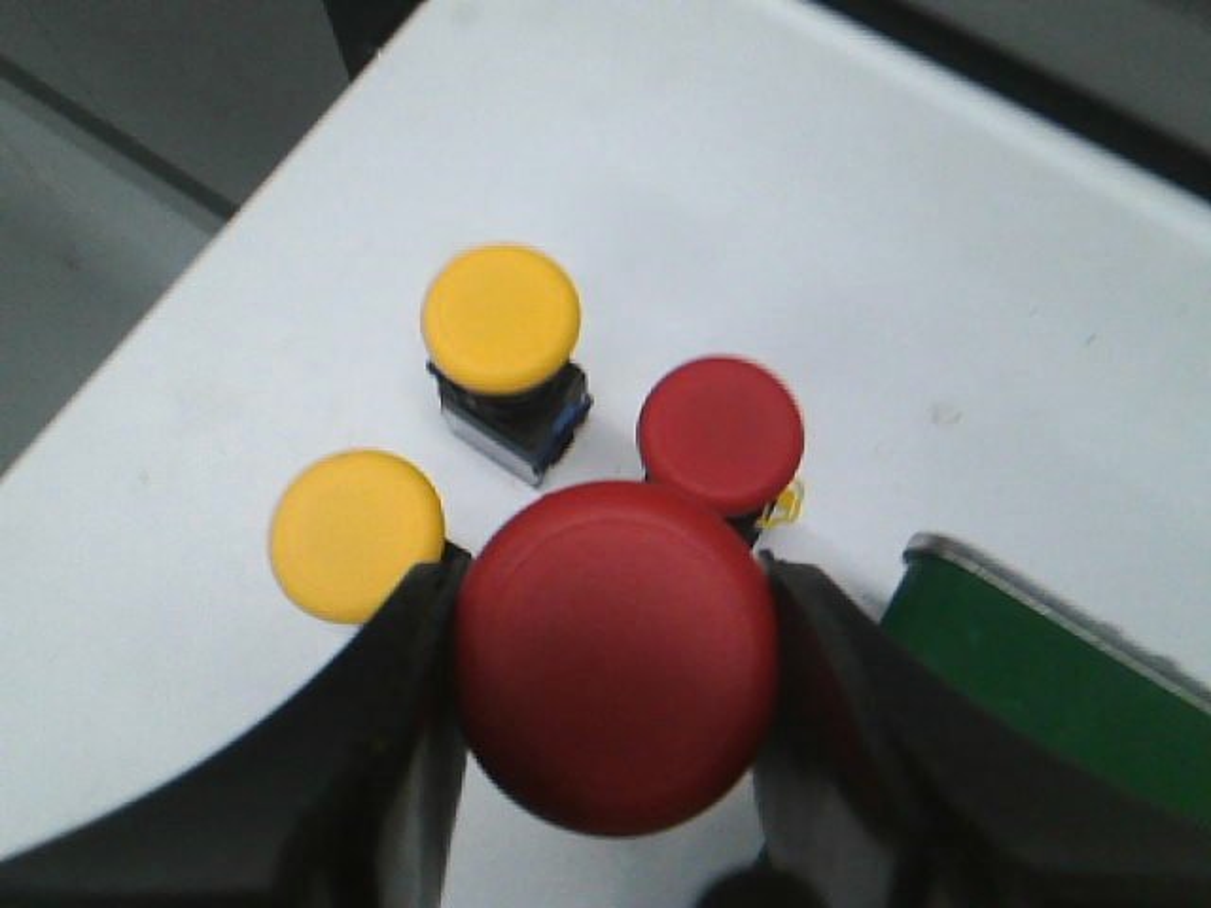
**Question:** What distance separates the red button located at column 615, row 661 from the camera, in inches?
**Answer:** It's roughly 4.1 in from the lens.

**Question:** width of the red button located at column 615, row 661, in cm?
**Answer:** About 3.7 cm across.

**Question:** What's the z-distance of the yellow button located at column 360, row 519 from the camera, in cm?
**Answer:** It's about 20.5 cm away.

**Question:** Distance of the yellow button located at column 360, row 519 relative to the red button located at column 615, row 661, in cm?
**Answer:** About 11.5 cm.

